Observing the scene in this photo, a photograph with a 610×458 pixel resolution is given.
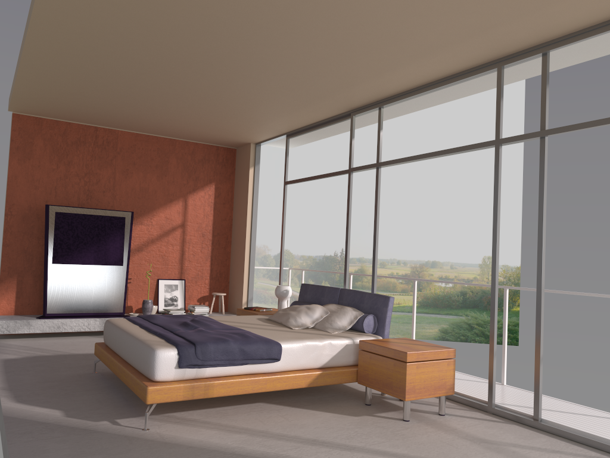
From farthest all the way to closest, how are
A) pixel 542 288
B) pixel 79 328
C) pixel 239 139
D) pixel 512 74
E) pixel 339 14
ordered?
pixel 239 139 > pixel 79 328 > pixel 512 74 > pixel 542 288 > pixel 339 14

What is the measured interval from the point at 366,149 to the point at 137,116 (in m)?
19.0

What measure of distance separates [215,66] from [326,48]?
1.24 metres

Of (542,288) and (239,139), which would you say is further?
(239,139)

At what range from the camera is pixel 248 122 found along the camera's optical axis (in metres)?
7.52

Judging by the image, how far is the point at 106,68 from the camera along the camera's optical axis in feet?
18.2

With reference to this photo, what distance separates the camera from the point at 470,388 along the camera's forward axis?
17.1ft

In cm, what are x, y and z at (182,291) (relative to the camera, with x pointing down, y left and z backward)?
(103, 203, -876)

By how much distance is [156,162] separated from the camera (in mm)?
8625

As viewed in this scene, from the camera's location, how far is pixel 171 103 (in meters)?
6.73

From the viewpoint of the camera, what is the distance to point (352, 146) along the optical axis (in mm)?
6623

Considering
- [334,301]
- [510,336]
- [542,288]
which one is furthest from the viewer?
[510,336]

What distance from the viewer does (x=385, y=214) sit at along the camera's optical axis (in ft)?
83.1

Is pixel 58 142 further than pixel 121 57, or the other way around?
pixel 58 142

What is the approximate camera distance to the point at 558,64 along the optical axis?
15.9 ft

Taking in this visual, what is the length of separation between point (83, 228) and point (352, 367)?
4.76 meters

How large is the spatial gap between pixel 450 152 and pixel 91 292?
17.6 feet

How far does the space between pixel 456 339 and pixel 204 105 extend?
20.8 metres

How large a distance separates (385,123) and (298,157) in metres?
4.50

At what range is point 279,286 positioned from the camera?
6.76 m

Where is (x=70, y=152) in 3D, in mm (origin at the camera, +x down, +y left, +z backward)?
(-1150, 3521, -7936)

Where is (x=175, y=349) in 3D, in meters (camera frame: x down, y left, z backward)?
(0.91, 0.98, -3.99)
